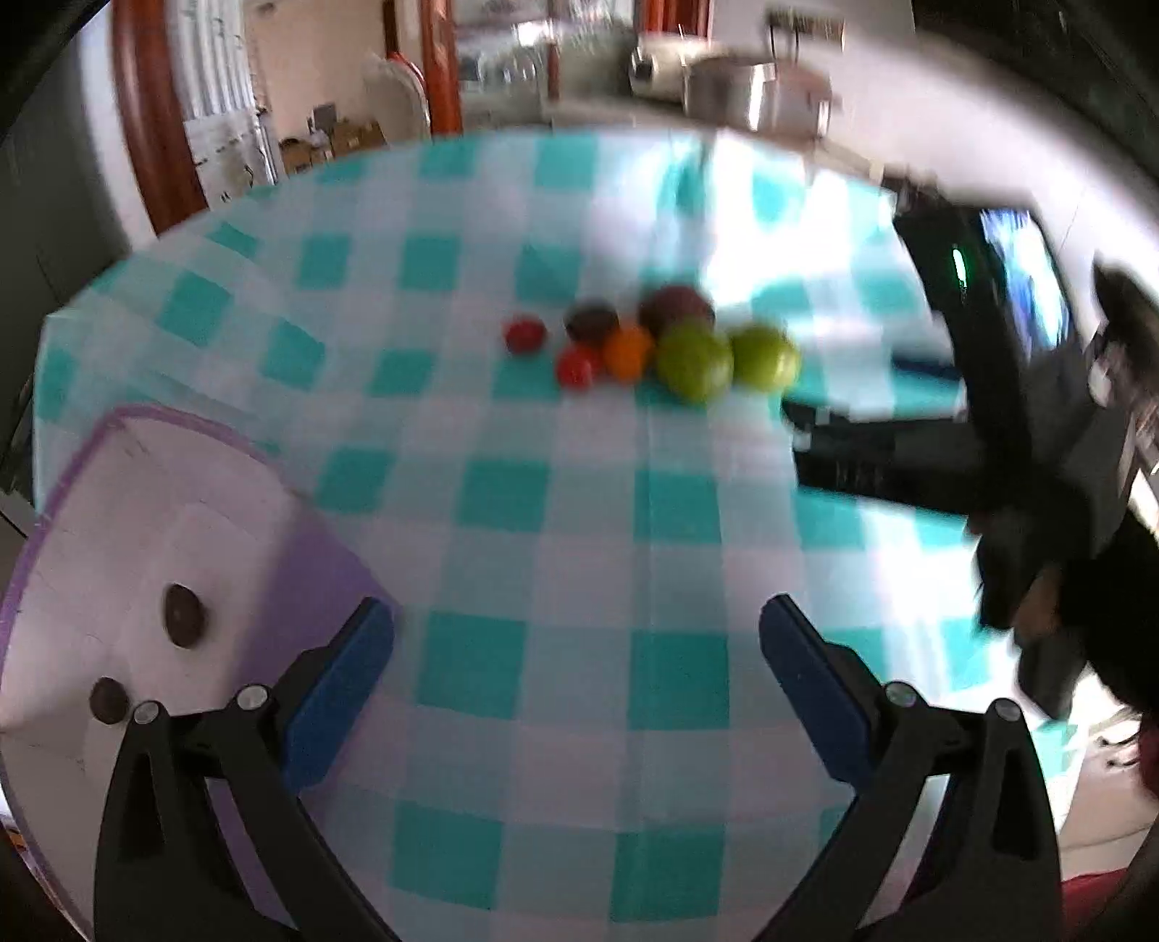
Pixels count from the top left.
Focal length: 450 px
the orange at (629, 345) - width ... 1.4 inches
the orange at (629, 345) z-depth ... 12.6 inches
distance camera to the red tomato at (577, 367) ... 12.7 inches
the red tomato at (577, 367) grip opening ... 1.3 inches
